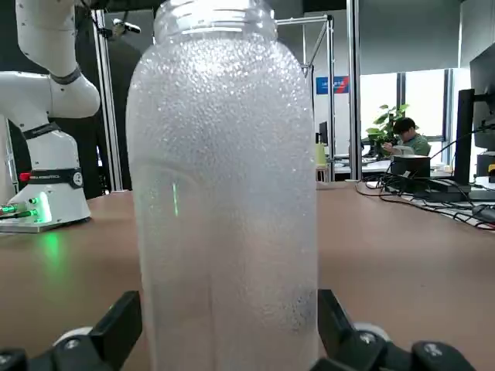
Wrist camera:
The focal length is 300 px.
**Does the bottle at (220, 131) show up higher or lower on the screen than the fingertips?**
The bottle at (220, 131) is higher in the photo.

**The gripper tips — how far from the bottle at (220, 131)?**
86 mm, roughly.

